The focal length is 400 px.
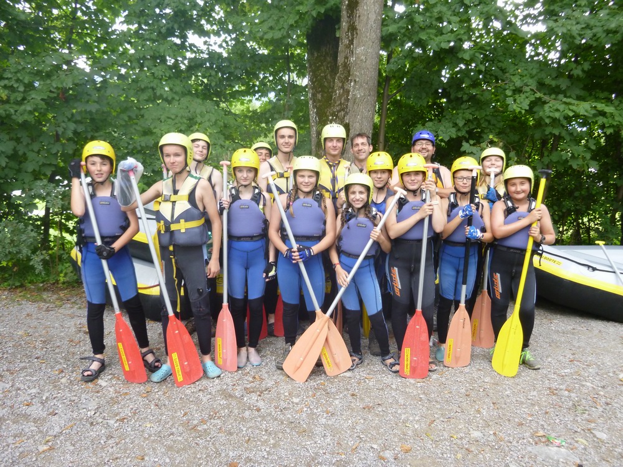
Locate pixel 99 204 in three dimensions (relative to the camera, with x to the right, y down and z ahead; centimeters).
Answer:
(-196, -27, 374)

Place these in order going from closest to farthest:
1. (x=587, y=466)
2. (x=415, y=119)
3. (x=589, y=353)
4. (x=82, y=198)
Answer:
(x=587, y=466), (x=82, y=198), (x=589, y=353), (x=415, y=119)

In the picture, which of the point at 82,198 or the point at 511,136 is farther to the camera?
the point at 511,136

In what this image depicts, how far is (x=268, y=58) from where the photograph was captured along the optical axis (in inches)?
332

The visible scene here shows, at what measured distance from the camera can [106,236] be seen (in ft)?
12.3

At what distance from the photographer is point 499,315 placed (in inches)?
168

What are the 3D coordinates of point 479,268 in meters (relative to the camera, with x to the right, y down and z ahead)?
(1.91, 0.40, 4.59)

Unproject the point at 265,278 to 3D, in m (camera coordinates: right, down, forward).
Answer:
(-0.48, 0.46, 4.13)

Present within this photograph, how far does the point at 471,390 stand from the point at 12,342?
5076mm

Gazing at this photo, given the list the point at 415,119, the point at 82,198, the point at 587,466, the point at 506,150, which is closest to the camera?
the point at 587,466

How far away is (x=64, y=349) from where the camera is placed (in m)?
4.59

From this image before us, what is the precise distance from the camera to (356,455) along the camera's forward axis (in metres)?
2.88

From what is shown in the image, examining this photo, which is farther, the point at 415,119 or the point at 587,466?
the point at 415,119

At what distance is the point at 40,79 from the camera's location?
575 cm

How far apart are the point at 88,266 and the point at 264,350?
2.03 m

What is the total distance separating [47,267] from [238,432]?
19.4ft

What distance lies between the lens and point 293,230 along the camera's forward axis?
4020mm

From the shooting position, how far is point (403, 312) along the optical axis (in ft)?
13.5

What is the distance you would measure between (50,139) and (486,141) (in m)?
6.99

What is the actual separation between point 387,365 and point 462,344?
32.2 inches

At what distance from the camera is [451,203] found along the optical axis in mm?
4215

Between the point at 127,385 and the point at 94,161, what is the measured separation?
6.91 feet

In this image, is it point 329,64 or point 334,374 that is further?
point 329,64
